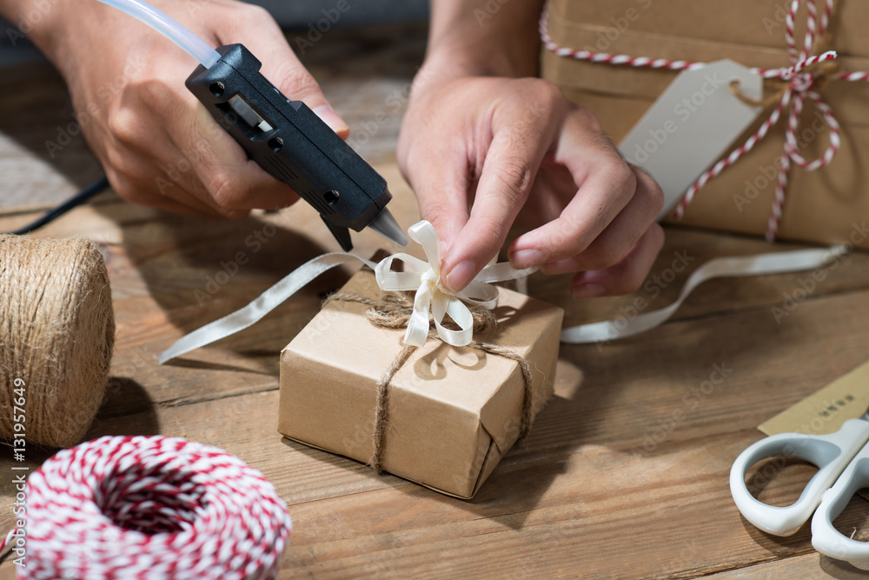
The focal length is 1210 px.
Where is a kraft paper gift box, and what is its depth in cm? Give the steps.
Location: (421, 394)
Edges: (281, 391), (552, 389)
Apparent span = √((552 − 281)² + (391 − 389)²) = 271 px
Real span ≈ 11.6 cm
Depth = focal length × real span / apparent span = 1210 × 11.6 / 271 = 51.8 cm
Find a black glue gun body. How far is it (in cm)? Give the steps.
Location: (295, 145)
Edges: (200, 65), (403, 244)
Apparent span = √((403 − 200)² + (244 − 65)²) = 271 px
Real span ≈ 11.9 cm
Depth = focal length × real span / apparent span = 1210 × 11.9 / 271 = 53.1 cm
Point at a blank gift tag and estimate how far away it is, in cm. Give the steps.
Location: (692, 126)
Edges: (650, 173), (744, 67)
Apparent span = √((744 − 650)² + (173 − 67)²) = 142 px
Real span ≈ 7.8 cm
Depth = focal length × real span / apparent span = 1210 × 7.8 / 142 = 66.5 cm
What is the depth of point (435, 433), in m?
0.50
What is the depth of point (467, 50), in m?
0.69
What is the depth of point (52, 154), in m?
0.73
